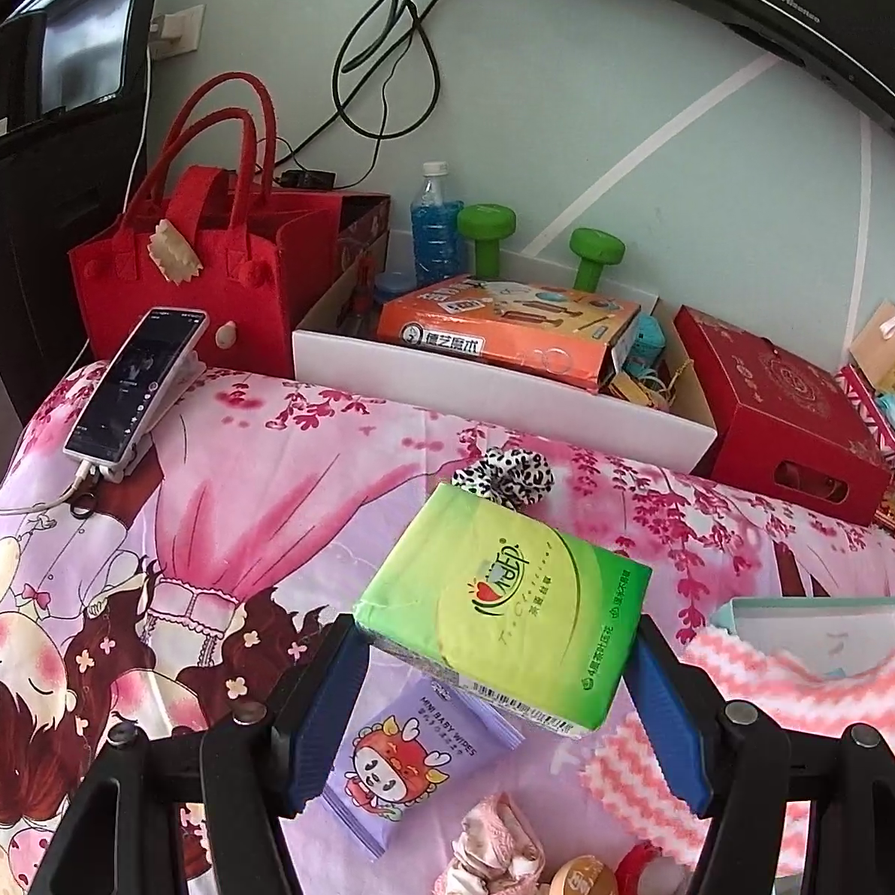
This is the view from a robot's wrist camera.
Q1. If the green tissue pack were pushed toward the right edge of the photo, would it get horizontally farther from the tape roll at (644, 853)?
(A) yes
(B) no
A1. B

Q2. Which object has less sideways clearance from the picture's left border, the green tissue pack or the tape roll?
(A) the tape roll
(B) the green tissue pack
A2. B

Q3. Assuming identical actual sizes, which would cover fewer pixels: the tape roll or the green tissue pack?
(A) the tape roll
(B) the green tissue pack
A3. A

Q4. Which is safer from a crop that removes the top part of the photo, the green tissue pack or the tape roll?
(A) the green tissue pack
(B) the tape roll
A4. B

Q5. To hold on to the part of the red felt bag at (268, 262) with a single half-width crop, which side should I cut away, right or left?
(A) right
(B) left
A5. A

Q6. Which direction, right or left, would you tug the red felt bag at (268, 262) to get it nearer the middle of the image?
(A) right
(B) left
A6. A

